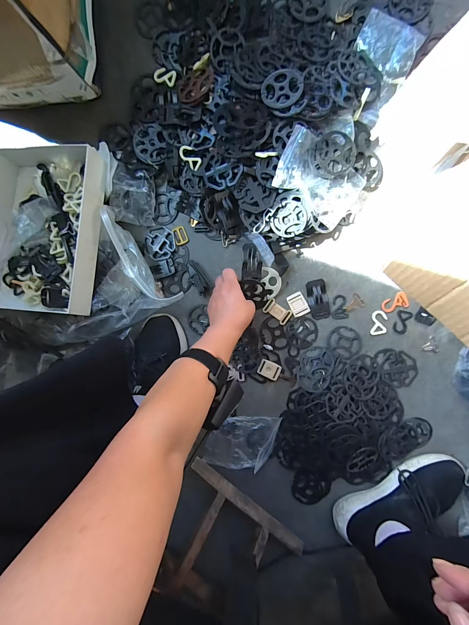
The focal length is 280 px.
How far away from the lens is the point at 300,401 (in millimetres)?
522

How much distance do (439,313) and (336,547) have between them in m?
0.540

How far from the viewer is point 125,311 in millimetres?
496

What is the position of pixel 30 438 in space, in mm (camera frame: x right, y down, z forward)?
(-181, 112, 245)

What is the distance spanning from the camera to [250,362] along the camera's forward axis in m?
0.528

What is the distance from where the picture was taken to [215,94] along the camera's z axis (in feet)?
1.531

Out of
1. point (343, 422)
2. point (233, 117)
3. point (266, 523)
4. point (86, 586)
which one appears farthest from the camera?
point (266, 523)

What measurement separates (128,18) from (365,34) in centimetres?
41.6

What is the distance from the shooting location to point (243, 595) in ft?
0.929

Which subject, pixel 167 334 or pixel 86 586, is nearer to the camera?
pixel 86 586

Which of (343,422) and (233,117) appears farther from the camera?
(343,422)

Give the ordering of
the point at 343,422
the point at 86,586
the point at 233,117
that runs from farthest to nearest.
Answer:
the point at 343,422
the point at 233,117
the point at 86,586

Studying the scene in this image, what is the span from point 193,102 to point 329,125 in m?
0.229

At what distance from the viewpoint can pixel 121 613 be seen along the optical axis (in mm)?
151

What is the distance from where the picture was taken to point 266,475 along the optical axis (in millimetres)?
557

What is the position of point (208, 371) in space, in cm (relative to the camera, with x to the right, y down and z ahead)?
(-3.1, 7.1, 33.4)

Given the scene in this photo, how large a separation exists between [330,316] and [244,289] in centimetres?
16.5

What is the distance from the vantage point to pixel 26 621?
12.9 centimetres

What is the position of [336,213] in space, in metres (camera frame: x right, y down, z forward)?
(0.176, -0.171, 0.475)

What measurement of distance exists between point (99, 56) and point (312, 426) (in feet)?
2.609

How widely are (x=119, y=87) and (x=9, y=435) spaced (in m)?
0.598

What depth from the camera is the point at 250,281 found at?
19.22 inches
